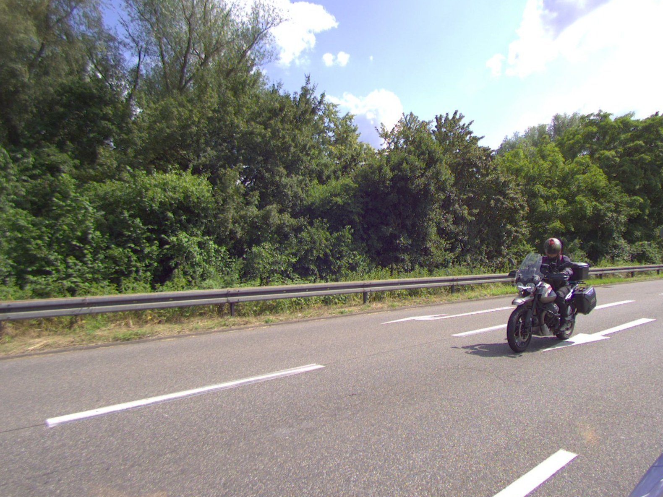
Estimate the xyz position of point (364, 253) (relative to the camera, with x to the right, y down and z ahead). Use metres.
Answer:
(1.27, 0.16, 15.92)

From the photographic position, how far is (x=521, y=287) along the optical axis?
6.43 metres

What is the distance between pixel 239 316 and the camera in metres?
10.3

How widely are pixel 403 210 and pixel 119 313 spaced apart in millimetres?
11583

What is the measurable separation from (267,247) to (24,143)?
496 inches

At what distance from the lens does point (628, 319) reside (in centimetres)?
885

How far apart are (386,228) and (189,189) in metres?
7.50

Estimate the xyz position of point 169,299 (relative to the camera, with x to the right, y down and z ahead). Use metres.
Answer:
(-3.29, 0.99, 8.58)

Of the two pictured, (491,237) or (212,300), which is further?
(491,237)

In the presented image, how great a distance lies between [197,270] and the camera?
12430 mm

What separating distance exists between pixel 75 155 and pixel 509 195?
20833mm

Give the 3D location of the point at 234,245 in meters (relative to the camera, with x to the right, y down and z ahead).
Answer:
(-3.42, -0.09, 14.90)

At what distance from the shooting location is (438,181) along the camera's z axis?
59.1 ft

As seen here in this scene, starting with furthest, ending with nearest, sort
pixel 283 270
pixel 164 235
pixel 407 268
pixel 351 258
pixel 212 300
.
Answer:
pixel 407 268 > pixel 351 258 > pixel 283 270 > pixel 164 235 > pixel 212 300

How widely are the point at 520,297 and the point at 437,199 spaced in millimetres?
14358

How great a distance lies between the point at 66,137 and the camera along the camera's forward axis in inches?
797

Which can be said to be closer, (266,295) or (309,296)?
(266,295)

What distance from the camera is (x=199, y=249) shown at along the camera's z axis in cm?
1271

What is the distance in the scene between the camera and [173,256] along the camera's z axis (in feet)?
41.1

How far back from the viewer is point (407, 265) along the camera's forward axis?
17.3m

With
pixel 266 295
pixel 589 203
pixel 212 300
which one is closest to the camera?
pixel 212 300

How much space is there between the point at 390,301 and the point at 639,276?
18.9 m
